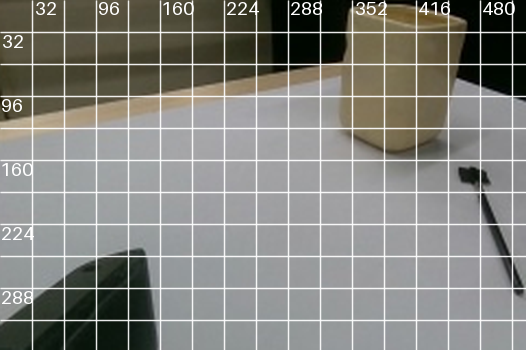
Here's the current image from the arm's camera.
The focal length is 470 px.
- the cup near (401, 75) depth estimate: 38.2 cm.
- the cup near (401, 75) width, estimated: 9.7 cm.
